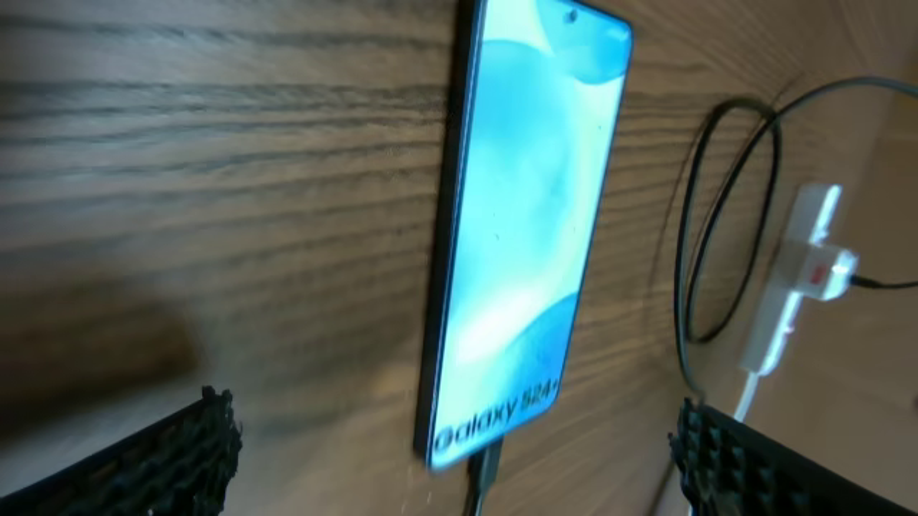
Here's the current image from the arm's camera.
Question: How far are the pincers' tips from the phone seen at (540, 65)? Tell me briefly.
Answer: About 0.102m.

